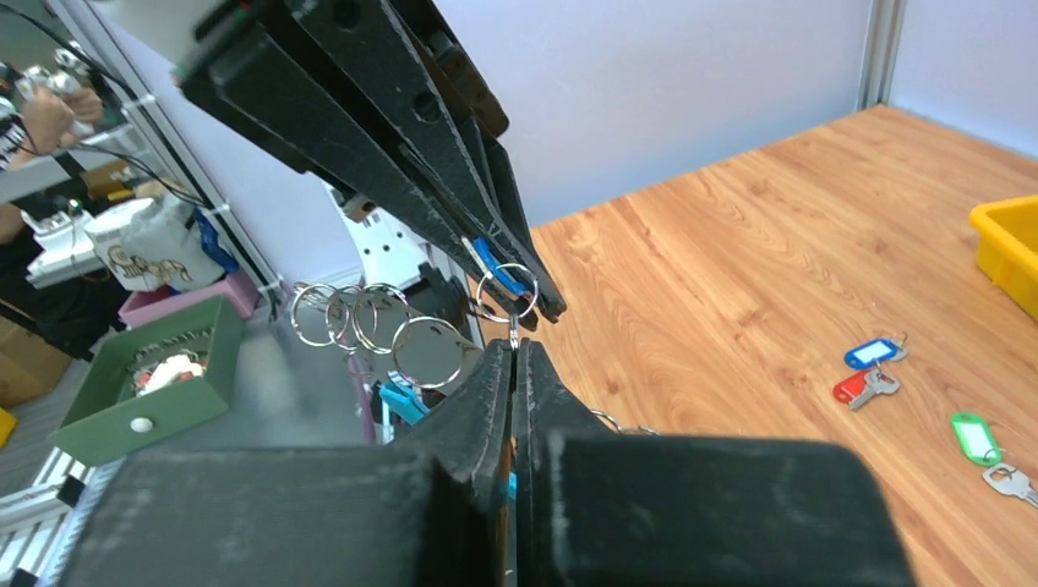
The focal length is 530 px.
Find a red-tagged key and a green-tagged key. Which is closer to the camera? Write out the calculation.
Red-tagged key: at (848, 388), depth ~ 46.6 cm
Green-tagged key: at (982, 451), depth ~ 39.6 cm
Comparison: 39.6 < 46.6
Answer: green-tagged key
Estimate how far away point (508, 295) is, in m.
0.179
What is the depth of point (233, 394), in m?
0.686
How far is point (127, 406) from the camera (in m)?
0.614
